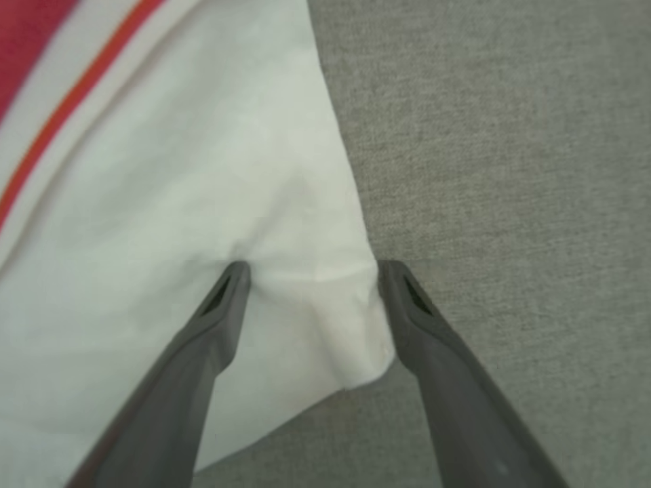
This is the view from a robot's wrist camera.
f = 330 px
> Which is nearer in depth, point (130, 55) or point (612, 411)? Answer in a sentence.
Of point (612, 411) and point (130, 55), the one nearer the lens is point (130, 55).
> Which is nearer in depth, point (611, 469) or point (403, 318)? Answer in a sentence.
Of point (403, 318) and point (611, 469), the one nearer the lens is point (403, 318).
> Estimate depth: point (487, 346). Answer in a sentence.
Point (487, 346) has a depth from the camera of 10.1 centimeters.
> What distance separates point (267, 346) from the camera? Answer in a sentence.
Point (267, 346) appears at a camera distance of 9.5 centimeters.
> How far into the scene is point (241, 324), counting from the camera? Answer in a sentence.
Point (241, 324) lies at roughly 9.4 centimeters from the camera.
